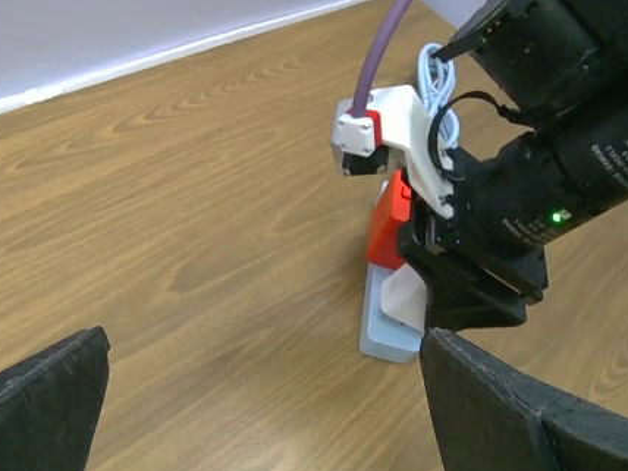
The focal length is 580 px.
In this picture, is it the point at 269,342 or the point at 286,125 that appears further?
the point at 286,125

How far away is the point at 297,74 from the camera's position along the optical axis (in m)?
0.647

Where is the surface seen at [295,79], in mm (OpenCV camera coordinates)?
(-21, -169, 641)

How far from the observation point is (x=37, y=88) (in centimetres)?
53.6

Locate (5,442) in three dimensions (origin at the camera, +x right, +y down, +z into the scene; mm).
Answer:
(-52, 35, 92)

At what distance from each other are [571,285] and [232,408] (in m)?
0.348

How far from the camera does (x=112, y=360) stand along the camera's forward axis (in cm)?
39.2

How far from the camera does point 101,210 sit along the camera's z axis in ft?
1.536

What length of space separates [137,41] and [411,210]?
0.393 meters

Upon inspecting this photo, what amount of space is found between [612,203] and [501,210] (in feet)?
0.174

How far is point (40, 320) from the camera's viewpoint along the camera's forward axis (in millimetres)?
396

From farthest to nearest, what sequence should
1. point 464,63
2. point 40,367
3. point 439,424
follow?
point 464,63 > point 439,424 > point 40,367

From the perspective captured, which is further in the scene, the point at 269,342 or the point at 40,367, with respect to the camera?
the point at 269,342

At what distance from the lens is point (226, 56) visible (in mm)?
637

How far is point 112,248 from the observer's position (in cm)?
44.8

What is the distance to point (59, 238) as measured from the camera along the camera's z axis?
442mm

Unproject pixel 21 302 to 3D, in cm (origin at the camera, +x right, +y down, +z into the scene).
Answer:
(-21.1, 4.8, 40.0)

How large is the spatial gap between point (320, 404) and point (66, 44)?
40.0cm

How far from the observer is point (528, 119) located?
11.43 inches

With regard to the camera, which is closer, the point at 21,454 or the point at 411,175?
the point at 21,454

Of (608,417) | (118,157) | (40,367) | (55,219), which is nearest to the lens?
(608,417)

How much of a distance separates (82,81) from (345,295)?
330 millimetres

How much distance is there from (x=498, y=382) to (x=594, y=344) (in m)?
0.470
